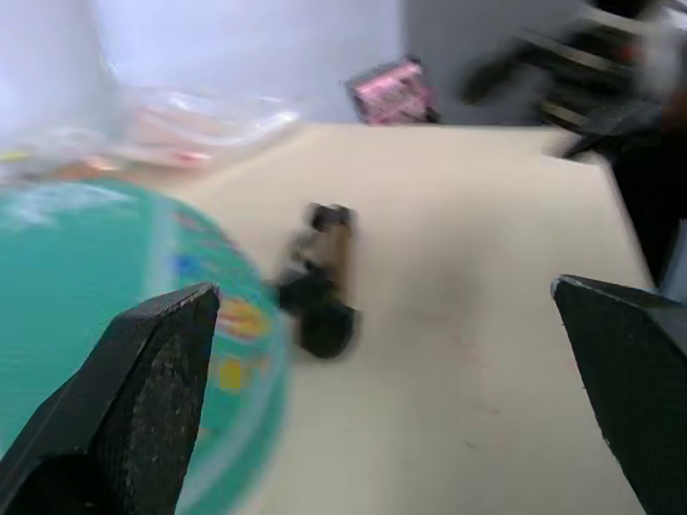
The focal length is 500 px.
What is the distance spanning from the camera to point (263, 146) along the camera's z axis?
26.30 inches

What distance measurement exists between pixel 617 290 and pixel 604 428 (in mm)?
24

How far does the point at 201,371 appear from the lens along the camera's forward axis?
0.303 feet

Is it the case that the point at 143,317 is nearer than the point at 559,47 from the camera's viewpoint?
Yes

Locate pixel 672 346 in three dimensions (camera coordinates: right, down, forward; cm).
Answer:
(4.5, 1.2, 6.7)

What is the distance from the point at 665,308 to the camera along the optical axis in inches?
2.95

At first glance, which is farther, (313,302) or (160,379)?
(313,302)

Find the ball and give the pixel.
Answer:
[78, 324]

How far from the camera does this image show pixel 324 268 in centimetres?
36.2

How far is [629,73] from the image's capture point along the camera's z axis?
0.275 metres

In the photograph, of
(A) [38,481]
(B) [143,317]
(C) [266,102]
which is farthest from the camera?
(C) [266,102]

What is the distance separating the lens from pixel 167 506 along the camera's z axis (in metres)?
0.074

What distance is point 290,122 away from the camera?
70.6cm

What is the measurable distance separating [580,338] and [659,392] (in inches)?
0.99

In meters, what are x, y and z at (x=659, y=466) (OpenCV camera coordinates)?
(0.045, 0.030, 0.071)

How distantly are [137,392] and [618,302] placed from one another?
2.93 inches

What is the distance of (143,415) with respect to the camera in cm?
6.7

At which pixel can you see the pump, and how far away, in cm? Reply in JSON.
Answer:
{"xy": [322, 278], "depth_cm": 34.6}
